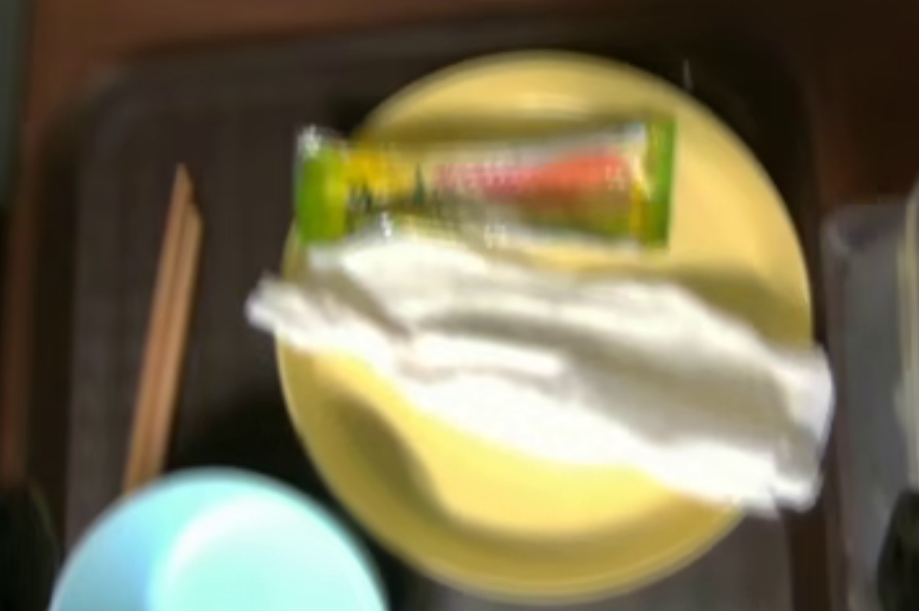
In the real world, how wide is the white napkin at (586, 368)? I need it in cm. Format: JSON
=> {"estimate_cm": 6.4}
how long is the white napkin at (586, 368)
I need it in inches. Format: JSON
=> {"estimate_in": 7.5}
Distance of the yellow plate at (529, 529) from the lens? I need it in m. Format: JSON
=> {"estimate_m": 0.300}
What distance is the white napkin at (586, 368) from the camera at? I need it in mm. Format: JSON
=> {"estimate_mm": 287}
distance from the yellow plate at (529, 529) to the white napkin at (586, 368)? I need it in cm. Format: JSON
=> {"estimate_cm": 6.3}
